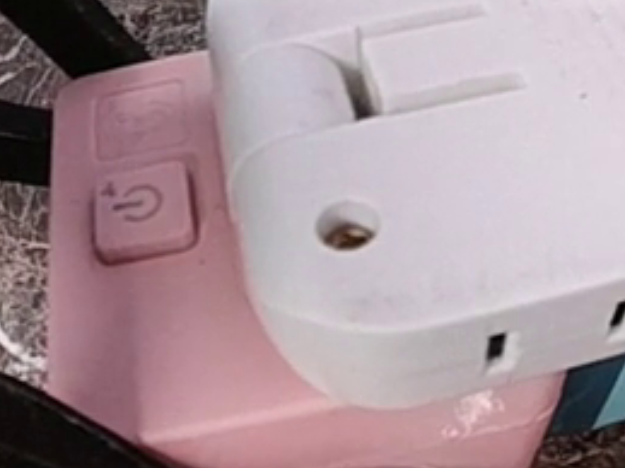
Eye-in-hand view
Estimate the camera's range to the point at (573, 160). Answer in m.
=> It's about 0.077 metres away.
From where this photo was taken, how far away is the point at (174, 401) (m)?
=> That's 0.083 metres.
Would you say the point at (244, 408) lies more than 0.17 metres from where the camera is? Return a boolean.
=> False
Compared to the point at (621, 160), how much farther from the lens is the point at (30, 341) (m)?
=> The point at (30, 341) is 0.161 metres farther back.
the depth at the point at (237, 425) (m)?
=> Around 0.082 metres.
